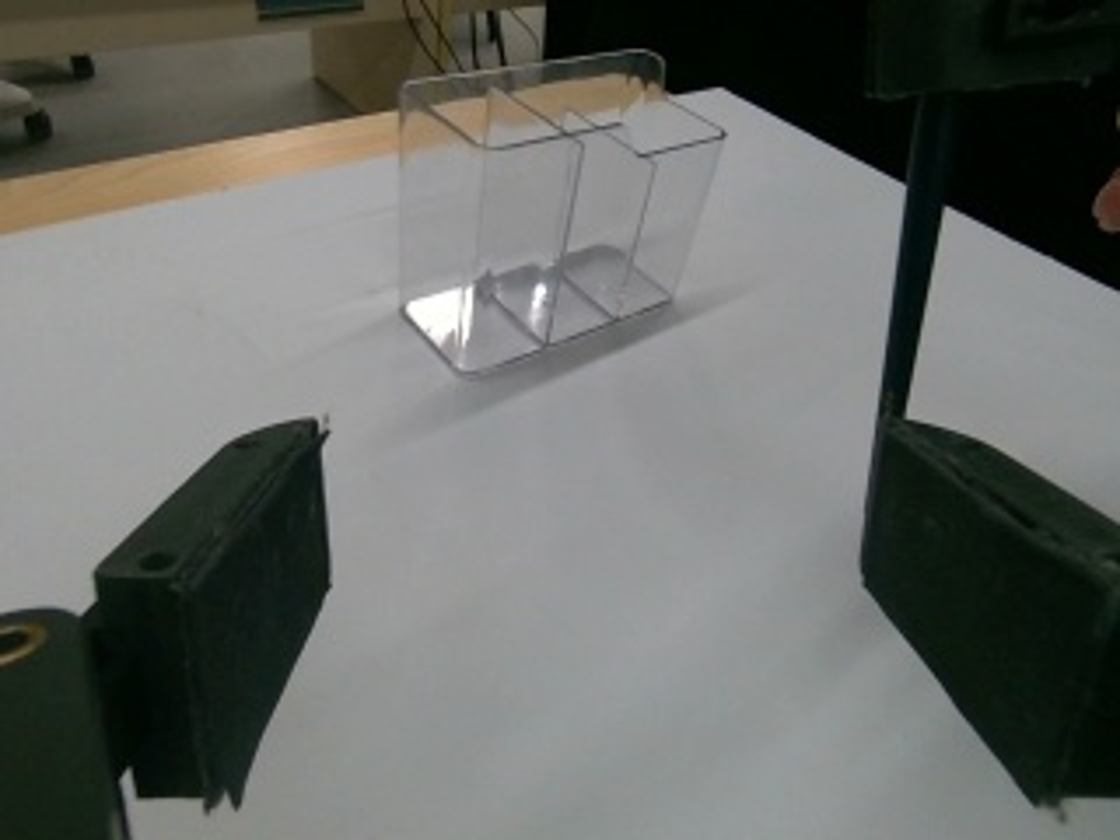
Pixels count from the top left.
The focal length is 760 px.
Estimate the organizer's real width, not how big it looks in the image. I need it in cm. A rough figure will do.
14 cm
